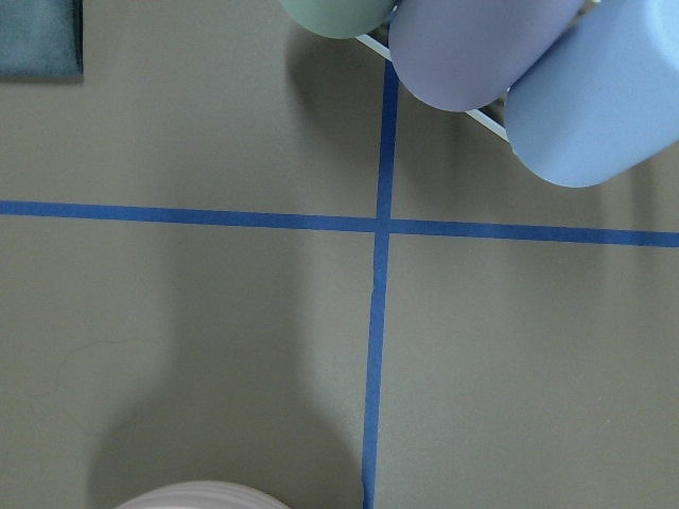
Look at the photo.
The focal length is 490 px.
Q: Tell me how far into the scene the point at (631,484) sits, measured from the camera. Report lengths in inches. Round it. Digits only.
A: 13
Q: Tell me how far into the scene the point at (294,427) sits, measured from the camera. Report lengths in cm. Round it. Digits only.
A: 35
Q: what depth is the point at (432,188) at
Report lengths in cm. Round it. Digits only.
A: 34
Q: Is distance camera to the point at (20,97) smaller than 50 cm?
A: Yes
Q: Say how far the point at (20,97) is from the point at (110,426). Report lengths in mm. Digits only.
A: 245
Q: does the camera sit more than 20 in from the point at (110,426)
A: No
